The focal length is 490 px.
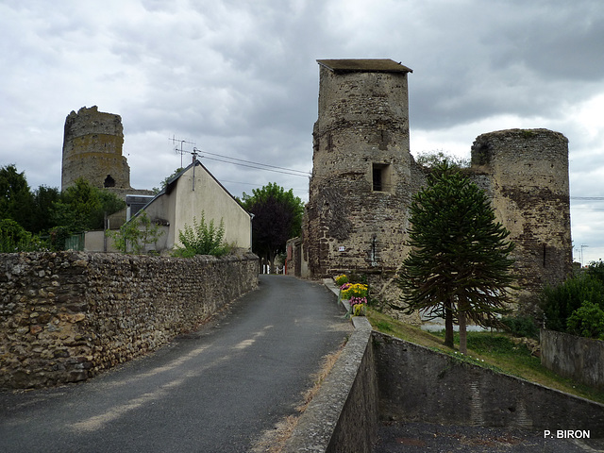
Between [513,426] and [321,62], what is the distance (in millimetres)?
18738

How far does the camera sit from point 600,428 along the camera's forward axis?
40.2ft

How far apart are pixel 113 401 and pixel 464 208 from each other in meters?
12.9

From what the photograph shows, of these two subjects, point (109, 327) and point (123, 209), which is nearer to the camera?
point (109, 327)

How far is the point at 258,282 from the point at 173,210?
17.1 ft

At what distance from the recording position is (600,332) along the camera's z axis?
66.9ft

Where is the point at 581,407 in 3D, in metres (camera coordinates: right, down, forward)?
(6.96, 4.50, 12.28)

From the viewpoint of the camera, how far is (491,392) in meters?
11.6

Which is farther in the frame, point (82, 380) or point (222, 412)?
point (82, 380)

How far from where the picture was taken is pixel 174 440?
16.1ft

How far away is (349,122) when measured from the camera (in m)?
23.5

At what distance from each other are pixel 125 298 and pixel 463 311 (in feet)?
38.8

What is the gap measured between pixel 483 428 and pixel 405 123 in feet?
52.6

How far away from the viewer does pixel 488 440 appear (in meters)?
10.9

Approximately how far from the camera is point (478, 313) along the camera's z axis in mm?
16453

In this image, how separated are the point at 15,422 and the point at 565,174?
98.6ft

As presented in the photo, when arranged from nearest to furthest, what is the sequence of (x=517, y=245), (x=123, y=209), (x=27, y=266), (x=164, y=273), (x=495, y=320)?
(x=27, y=266) < (x=164, y=273) < (x=495, y=320) < (x=517, y=245) < (x=123, y=209)

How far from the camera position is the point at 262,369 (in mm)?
8180

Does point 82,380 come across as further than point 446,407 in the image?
No

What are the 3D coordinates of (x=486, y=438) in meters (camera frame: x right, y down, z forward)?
(4.11, 4.72, 11.01)

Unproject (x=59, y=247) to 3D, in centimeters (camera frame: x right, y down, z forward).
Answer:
(-1217, 107, 2481)

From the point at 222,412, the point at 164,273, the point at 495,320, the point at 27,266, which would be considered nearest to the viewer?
the point at 222,412

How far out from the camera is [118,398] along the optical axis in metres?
6.36
